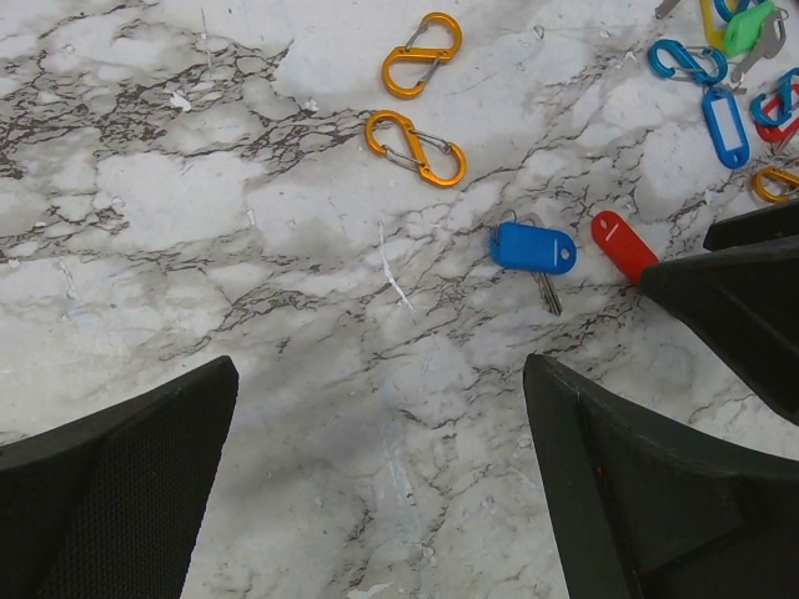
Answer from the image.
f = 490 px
Input: Looking at the gripper camera image, is the blue-tagged key near (519, 246) narrower than 9 millimeters? True or false?
Output: False.
Input: With respect to the green tag, is the blue-tagged key near (519, 246) on the right or the left as seen in the photo?
Output: Left.
Input: Relative to the red-tagged key near (626, 248), is the orange clip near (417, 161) on the left or the right in the image?
Output: Left.
Input: In the picture, does the path from the red-tagged key near (626, 248) to the green tag go down or up?
Output: Up.
